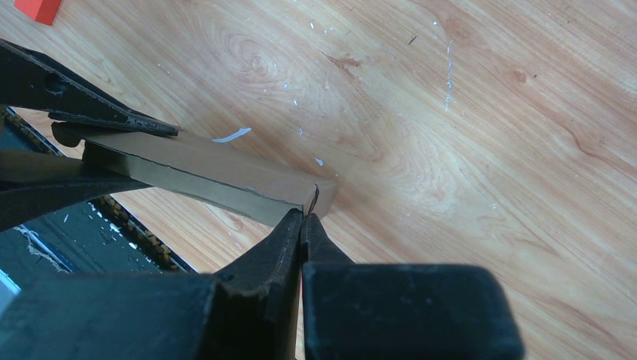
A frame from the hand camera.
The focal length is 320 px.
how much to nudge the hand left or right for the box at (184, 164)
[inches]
left by 2.4in

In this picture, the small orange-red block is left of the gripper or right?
left

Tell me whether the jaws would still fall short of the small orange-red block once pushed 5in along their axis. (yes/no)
yes

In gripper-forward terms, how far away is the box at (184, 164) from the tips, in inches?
1.1in

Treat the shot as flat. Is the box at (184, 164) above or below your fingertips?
above

